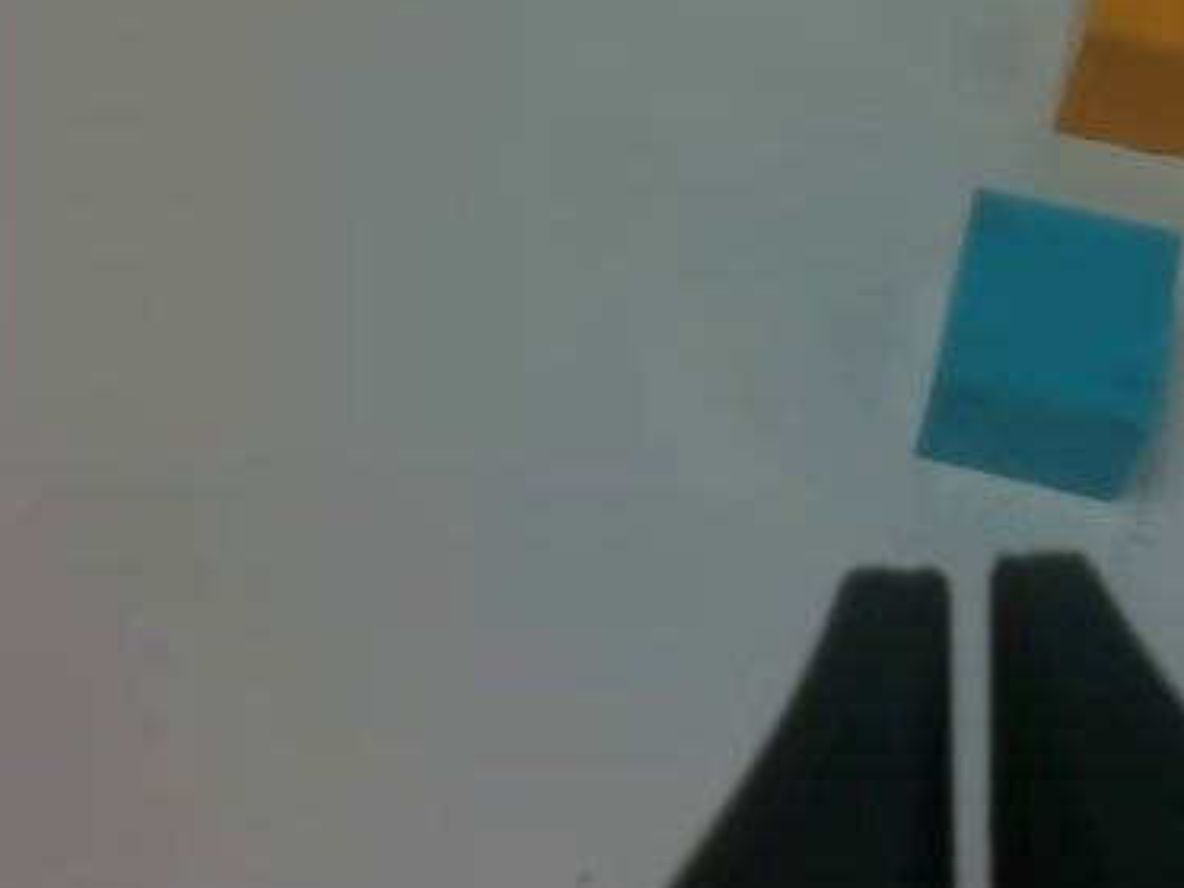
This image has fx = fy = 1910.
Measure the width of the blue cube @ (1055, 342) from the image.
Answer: 41 millimeters.
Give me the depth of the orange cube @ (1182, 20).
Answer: 385 millimeters.
